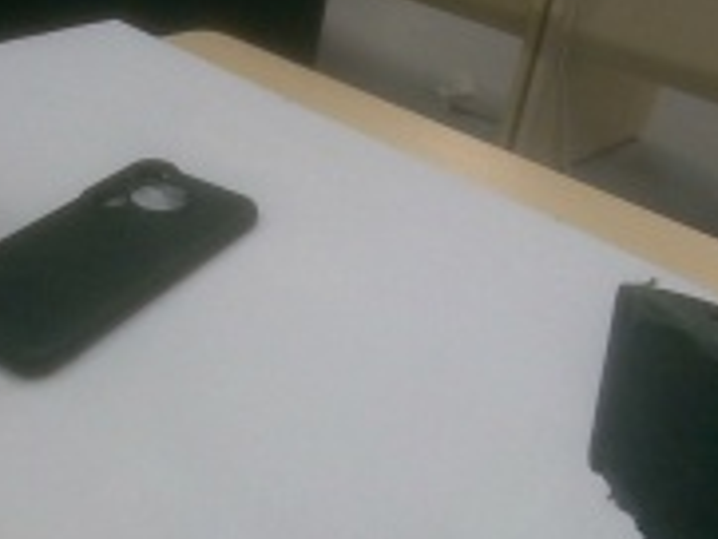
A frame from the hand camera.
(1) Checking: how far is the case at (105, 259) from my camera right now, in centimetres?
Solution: 37.9cm.
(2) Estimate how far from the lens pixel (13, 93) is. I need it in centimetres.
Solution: 53.2cm.
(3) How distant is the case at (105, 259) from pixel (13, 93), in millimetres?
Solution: 218mm.
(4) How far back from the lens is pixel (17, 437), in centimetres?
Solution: 28.8cm.
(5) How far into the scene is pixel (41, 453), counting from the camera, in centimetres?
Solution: 28.4cm.
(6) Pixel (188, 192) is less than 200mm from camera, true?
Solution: No.
